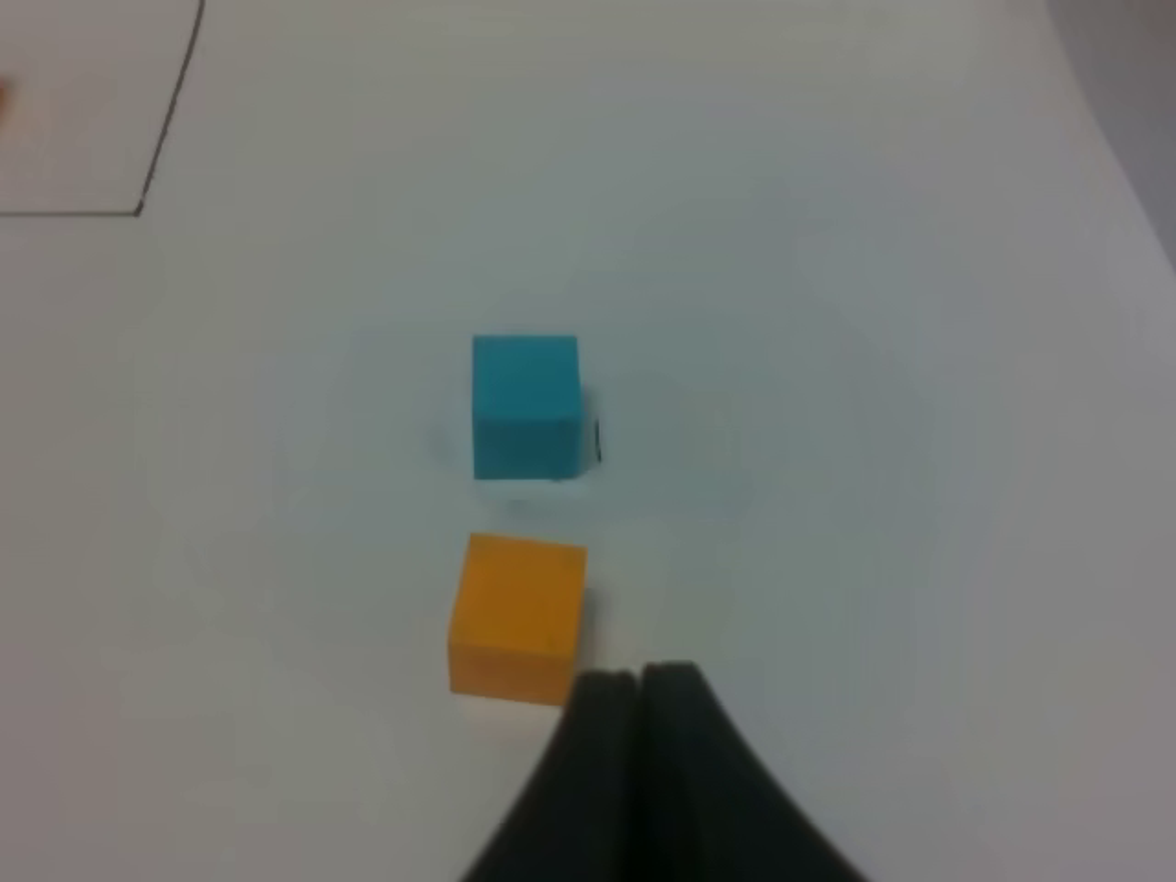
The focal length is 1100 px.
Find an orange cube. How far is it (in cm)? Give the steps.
Position in the image: (519, 618)
Edges: (506, 698), (527, 540)
Span in pixels = √((527 − 506)² + (698 − 540)²) = 159 px
Actual span ≈ 5.4 cm
Distance = focal length × actual span / span in pixels = 1100 × 5.4 / 159 = 37.4 cm
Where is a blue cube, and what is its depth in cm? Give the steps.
Position in the image: (526, 403)
Edges: (528, 337), (528, 478)
Span in pixels = 478 − 337 = 141 px
Actual span ≈ 5.5 cm
Distance = focal length × actual span / span in pixels = 1100 × 5.5 / 141 = 42.9 cm
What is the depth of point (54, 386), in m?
0.45
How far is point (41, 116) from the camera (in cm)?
54.7
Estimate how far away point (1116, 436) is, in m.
0.46
